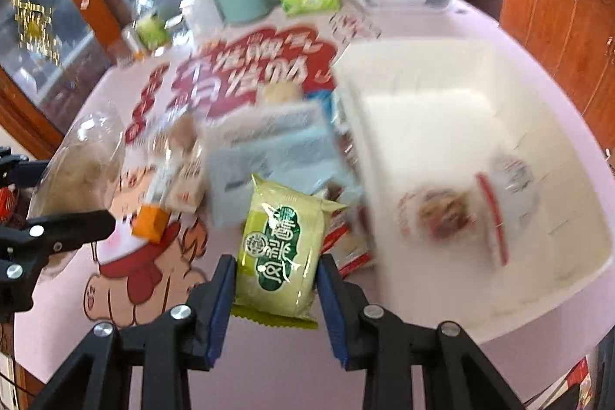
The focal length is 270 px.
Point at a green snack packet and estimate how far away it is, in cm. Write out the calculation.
Pixel: (281, 245)
Opposite edges: (240, 243), (318, 264)
Span in the image = sqrt((318 - 240)^2 + (264 - 243)^2) = 81 px
Real span: about 3.4 cm
Depth = focal length * real span / span in the image = 270 * 3.4 / 81 = 11.3 cm
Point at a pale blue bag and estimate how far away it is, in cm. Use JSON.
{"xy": [275, 158], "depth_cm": 25.2}
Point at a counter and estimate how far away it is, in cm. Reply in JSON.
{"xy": [275, 380], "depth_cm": 19.5}
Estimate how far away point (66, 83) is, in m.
1.17
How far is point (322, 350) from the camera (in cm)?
20.1
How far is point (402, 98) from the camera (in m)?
0.32
